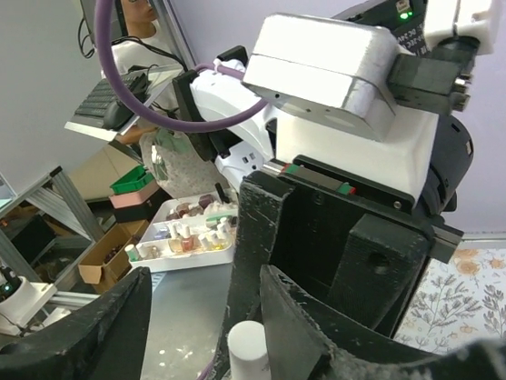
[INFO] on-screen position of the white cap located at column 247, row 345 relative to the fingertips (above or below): Below.
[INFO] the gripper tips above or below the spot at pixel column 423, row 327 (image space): Above.
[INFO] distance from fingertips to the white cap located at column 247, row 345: 3.1 cm.
